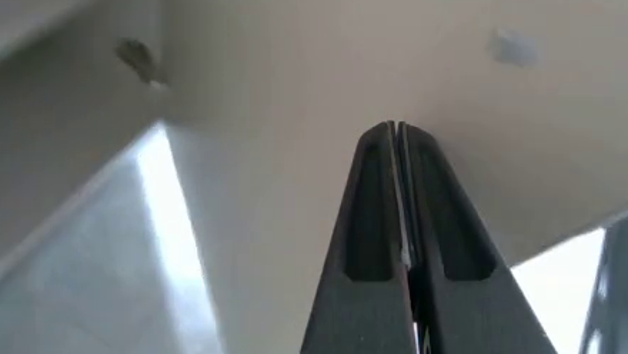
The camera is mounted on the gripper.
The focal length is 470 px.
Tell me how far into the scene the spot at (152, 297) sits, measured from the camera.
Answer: Measured from the camera, the spot at (152, 297) is 27.6 inches away.
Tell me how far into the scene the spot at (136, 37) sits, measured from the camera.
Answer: Measured from the camera, the spot at (136, 37) is 21.2 inches away.
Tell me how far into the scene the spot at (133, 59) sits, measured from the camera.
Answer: Measured from the camera, the spot at (133, 59) is 21.8 inches away.
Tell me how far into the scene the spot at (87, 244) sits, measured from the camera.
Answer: Measured from the camera, the spot at (87, 244) is 27.9 inches away.
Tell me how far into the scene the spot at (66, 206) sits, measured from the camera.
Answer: Measured from the camera, the spot at (66, 206) is 23.5 inches away.
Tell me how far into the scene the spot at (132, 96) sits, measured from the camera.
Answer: Measured from the camera, the spot at (132, 96) is 25.2 inches away.
